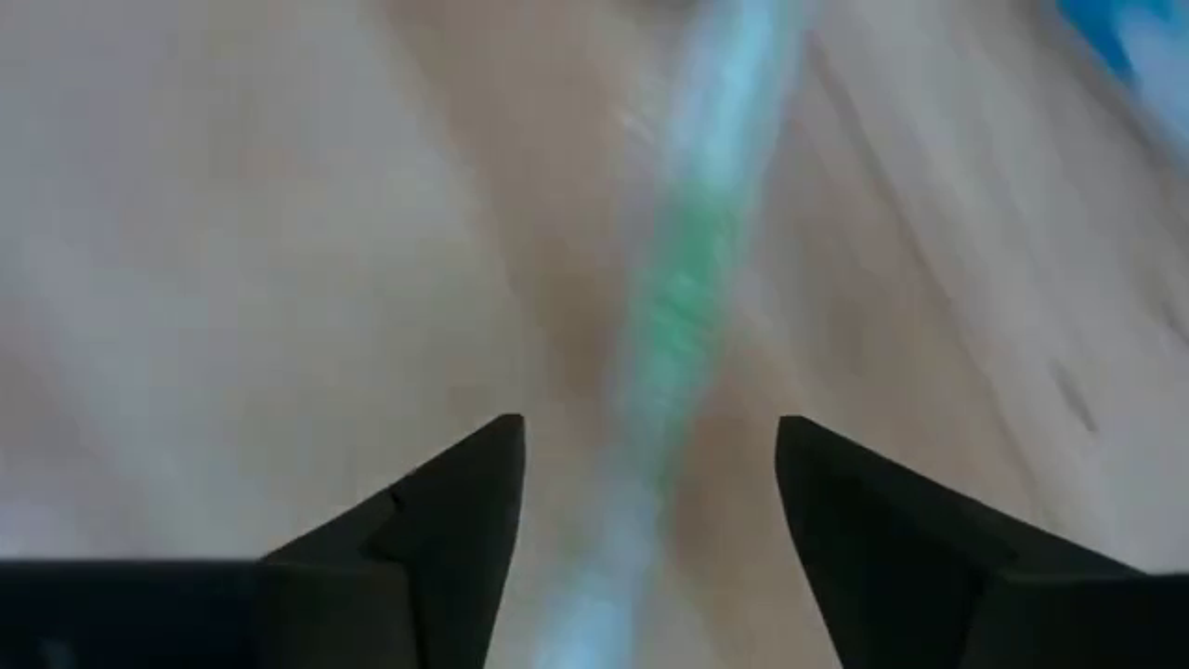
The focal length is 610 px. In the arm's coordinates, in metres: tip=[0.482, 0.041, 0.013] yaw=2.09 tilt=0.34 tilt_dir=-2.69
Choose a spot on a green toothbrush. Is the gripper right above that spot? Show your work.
Green toothbrush: at (679, 307)
Going straight down, the gripper lands at: (643, 422)
Gap right in the picture ≈ 0.008 m
Gap up in the picture ≈ 0.023 m
Picture right, in the arm's axes = (cos(yaw), sin(yaw)) = (cos(2.09), sin(2.09)) = (-0.496, 0.868)
Picture up, in the arm's axes = (-sin(yaw), cos(yaw)) = (-0.868, -0.496)
Move = gap right × picture right + gap up × picture up = 0.008 × (-0.496, 0.868) + 0.023 × (-0.868, -0.496) = (-0.024, -0.004) m
Target = tip + move = (0.482, 0.041) + (-0.024, -0.004) = (0.458, 0.037) m
Distance to move = √((-0.024)² + (-0.004)²) = 0.024 m
Lined up (within 0.02 m)? 0.024 ≥ 0.02, so no
